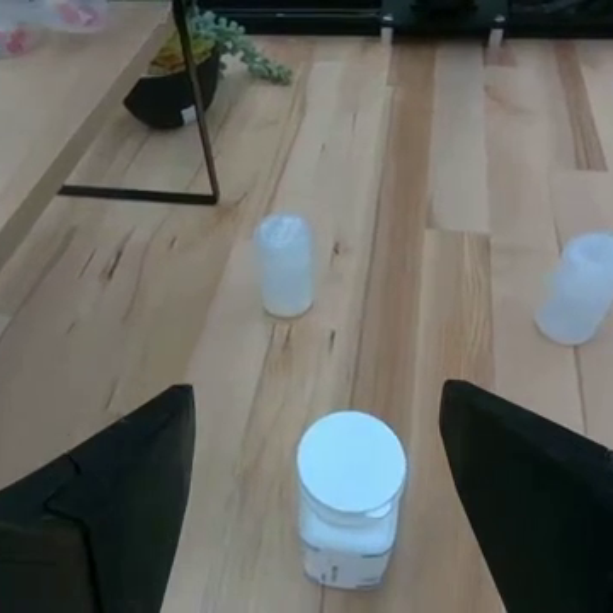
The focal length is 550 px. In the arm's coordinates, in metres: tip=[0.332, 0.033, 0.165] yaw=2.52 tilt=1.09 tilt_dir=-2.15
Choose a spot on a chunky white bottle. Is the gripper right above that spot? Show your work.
Chunky white bottle: at (595, 261)
Going straight down, the gripper lands: below the image
Error right in the image ≈ 0.152 m
Error up in the image ≈ 0.151 m
Image right, in the arm's axes = (cos(yaw), sin(yaw)) = (cos(2.52), sin(2.52)) = (-0.813, 0.582)
Image up, in the arm's axes = (-sin(yaw), cos(yaw)) = (-0.582, -0.813)
Move = error right × image right + error up × image up = 0.152 × (-0.813, 0.582) + 0.151 × (-0.582, -0.813) = (-0.211, -0.034) m
Goal = tip + move = (0.332, 0.033) + (-0.211, -0.034) = (0.121, -0.001) m
Length of the move = √((-0.211)² + (-0.034)²) = 0.214 m
Lined up (within 0.02 m)? 0.214 ≥ 0.02, so no
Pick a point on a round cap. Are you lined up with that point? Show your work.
Round cap: at (353, 465)
Going straight down, the gripper lands: below the image
Error right in the image ≈ 0.015 m
Error up in the image ≈ 0.033 m
Image right, in the arm's axes = (cos(yaw), sin(yaw)) = (cos(2.52), sin(2.52)) = (-0.813, 0.582)
Image up, in the arm's axes = (-sin(yaw), cos(yaw)) = (-0.582, -0.813)
Move = error right × image right + error up × image up = 0.015 × (-0.813, 0.582) + 0.033 × (-0.582, -0.813) = (-0.031, -0.018) m
Goal = tip + move = (0.332, 0.033) + (-0.031, -0.018) = (0.301, 0.015) m
Length of the move = √((-0.031)² + (-0.018)²) = 0.036 m
Lined up (within 0.02 m)? 0.036 ≥ 0.02, so no
